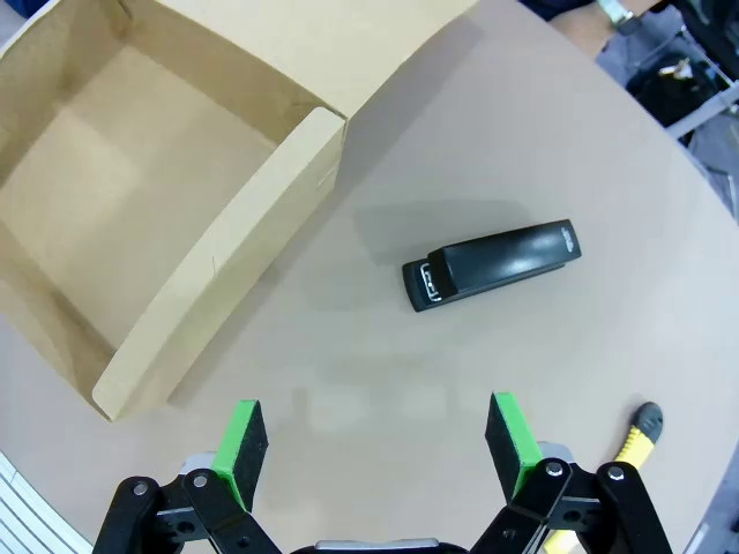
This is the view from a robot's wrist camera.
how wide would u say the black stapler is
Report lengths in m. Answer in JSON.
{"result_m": 0.030}

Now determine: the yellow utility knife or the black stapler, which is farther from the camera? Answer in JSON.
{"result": "yellow utility knife"}

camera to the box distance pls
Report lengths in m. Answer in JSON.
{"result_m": 0.253}

